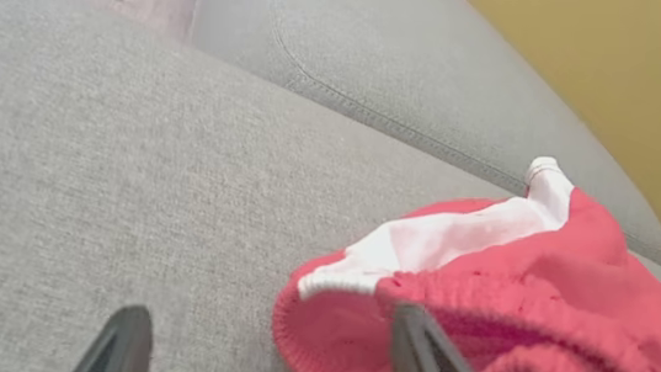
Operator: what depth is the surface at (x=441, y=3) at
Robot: About 41.2 in.
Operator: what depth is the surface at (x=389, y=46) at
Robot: About 26.0 in.
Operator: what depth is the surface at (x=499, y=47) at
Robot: About 40.2 in.
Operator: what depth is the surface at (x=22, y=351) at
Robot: About 5.0 in.
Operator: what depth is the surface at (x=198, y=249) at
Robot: About 7.3 in.
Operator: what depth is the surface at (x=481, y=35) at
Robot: About 40.0 in.
